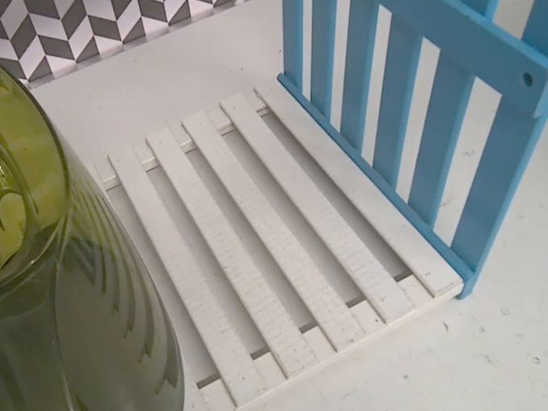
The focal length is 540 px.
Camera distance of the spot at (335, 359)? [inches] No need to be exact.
12in

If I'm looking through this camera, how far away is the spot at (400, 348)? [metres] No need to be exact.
0.32m

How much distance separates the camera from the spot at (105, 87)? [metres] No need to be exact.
0.46m

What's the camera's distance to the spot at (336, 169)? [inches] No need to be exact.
15in

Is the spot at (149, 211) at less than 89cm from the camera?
Yes

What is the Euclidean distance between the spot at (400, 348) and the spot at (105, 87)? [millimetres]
310mm

